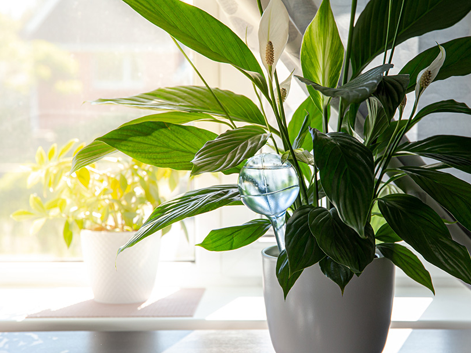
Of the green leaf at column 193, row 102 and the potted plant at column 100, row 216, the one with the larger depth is the potted plant.
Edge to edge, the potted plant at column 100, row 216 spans 32.3 centimetres.
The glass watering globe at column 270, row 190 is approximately 7.4 centimetres in width.
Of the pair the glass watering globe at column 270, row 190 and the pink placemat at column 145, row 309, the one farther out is the pink placemat.
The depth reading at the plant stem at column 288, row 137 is 97.6 centimetres.
